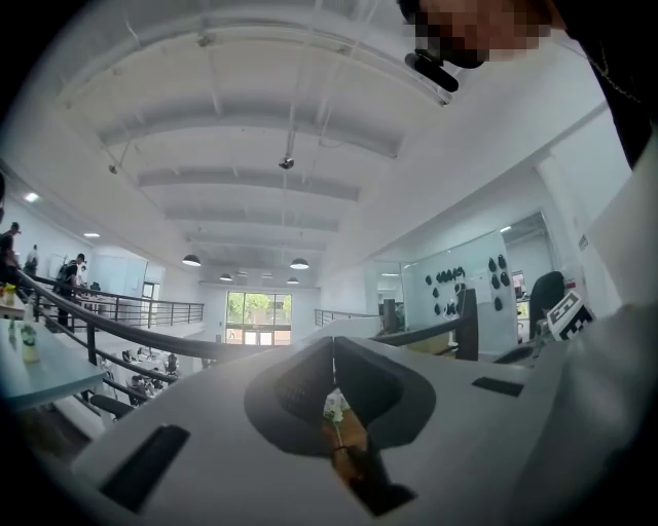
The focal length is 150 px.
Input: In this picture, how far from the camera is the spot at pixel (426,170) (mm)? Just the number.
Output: 1598
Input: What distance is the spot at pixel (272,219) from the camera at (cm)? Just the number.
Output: 426.4
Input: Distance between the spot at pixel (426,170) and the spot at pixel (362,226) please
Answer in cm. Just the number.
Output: 178.6
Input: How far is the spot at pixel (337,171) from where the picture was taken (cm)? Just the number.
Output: 282.9
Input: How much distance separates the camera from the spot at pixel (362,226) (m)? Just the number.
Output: 3.267
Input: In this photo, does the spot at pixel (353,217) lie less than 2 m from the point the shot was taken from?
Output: no
